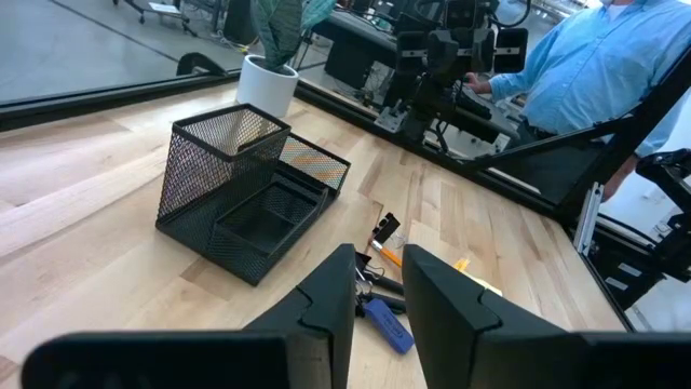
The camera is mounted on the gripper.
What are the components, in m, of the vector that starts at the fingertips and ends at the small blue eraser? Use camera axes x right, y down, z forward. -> (0.016, 0.080, 0.192)
